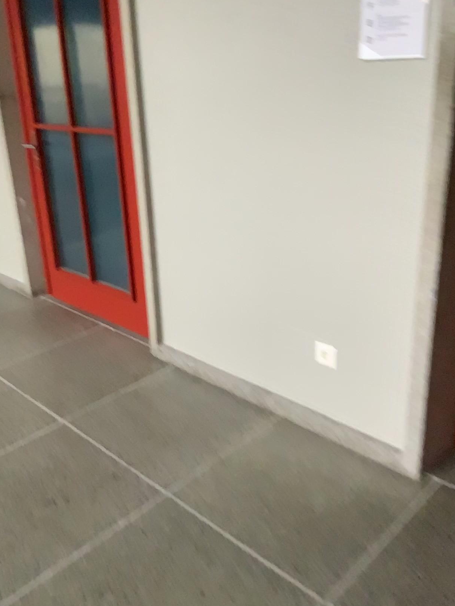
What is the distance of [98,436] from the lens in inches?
96.4

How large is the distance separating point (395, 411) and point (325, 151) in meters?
0.96

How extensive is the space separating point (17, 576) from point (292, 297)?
1.33 metres

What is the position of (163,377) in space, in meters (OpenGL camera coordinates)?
(-0.31, -0.36, -2.87)

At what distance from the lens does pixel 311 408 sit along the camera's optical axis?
2.45 meters

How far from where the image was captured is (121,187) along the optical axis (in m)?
2.90

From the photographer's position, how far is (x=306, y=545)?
1.88 m

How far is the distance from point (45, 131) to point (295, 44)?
6.29 feet

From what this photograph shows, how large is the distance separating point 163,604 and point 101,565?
245mm

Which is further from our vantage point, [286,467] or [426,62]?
[286,467]

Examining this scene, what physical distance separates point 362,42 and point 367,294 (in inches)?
32.8

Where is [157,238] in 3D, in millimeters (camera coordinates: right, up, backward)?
(-334, 311, -2822)

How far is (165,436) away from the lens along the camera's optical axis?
2.43 meters

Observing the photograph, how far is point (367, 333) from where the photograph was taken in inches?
84.4

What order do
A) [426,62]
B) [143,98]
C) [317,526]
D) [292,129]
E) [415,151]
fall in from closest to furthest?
[426,62]
[415,151]
[317,526]
[292,129]
[143,98]

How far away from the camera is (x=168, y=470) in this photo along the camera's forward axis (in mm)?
2244

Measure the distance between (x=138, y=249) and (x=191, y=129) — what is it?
0.74 meters

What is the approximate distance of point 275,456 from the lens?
2.30 meters

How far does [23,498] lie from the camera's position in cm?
212

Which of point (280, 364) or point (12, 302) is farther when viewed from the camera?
point (12, 302)

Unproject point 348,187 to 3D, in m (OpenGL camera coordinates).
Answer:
(0.41, 0.39, -2.02)

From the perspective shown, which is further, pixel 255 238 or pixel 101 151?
pixel 101 151

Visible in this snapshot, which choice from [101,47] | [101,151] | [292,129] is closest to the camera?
[292,129]
